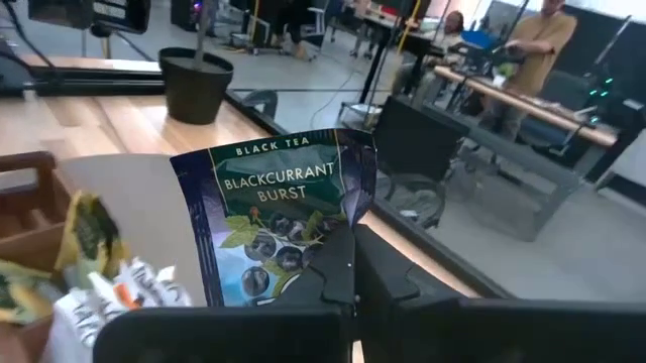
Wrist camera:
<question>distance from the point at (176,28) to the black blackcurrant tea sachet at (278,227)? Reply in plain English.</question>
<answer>distance from the point at (176,28) to the black blackcurrant tea sachet at (278,227) is roughly 190.9 in</answer>
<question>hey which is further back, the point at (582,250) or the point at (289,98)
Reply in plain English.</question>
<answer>Looking at the point at (582,250) and the point at (289,98), the one further back is the point at (289,98).</answer>
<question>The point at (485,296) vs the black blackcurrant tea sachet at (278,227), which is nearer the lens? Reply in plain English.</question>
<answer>In the comparison between the point at (485,296) and the black blackcurrant tea sachet at (278,227), the closer to the camera is the black blackcurrant tea sachet at (278,227).</answer>
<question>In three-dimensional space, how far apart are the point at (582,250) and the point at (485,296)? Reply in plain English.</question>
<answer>A straight line from the point at (582,250) to the point at (485,296) would be 108.1 in long.</answer>
